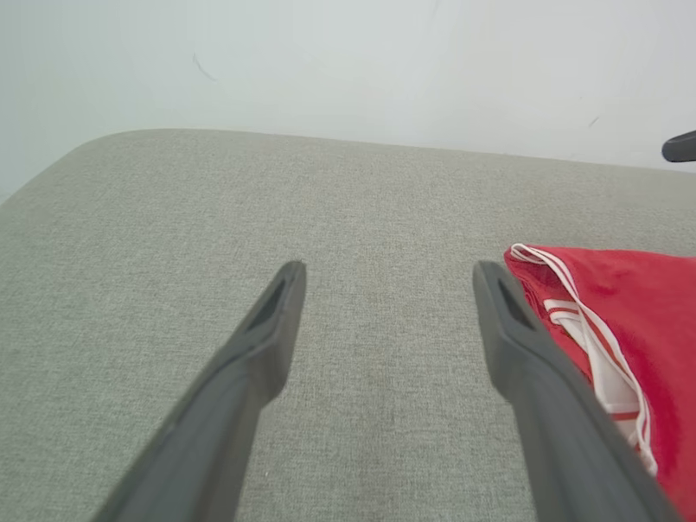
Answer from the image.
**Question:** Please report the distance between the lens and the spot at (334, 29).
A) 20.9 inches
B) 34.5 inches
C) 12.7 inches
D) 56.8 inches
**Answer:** A)

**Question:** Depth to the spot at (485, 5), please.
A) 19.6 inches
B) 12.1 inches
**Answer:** A)

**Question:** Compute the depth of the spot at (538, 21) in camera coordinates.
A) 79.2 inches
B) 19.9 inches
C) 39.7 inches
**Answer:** B)

